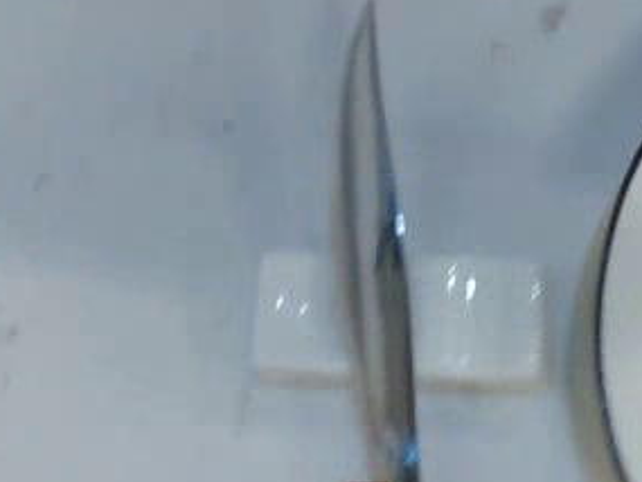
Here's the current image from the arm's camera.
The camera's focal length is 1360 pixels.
the knife at pixel (384,260) camera range: 341 millimeters
depth at point (406,397): 337 millimeters
distance from camera to point (390,1): 370 millimeters
point (235,61) z distance from camera: 379 millimeters
the knife at pixel (384,260) distance from point (50,296): 95 millimeters
